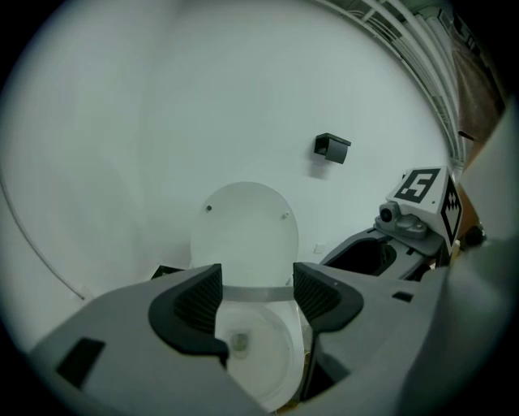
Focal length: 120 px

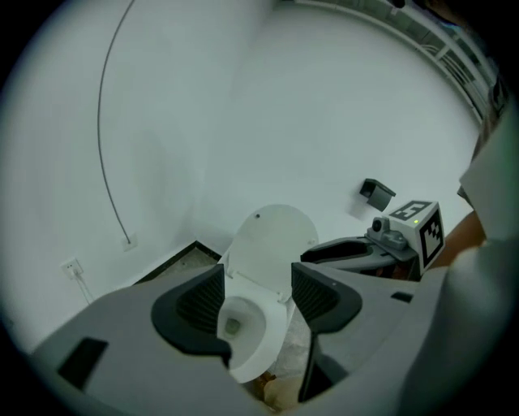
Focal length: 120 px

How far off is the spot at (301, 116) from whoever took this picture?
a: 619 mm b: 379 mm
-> a
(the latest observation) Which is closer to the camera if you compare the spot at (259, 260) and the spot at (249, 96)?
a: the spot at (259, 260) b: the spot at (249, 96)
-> a
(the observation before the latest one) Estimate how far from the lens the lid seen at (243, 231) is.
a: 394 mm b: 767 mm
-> a
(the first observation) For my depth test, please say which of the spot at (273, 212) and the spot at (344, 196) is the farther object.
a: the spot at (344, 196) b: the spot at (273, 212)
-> a
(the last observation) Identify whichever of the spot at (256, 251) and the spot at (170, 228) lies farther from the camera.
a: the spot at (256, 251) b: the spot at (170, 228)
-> b
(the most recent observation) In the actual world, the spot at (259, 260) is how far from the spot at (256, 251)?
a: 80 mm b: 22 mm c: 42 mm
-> c
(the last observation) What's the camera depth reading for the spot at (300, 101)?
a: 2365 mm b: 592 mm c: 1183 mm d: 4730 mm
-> b
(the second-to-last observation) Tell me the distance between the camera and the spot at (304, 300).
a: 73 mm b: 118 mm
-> a
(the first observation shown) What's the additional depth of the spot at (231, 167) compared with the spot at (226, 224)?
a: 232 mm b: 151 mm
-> a
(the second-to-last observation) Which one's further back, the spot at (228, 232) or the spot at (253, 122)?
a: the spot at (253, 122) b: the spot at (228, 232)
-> a
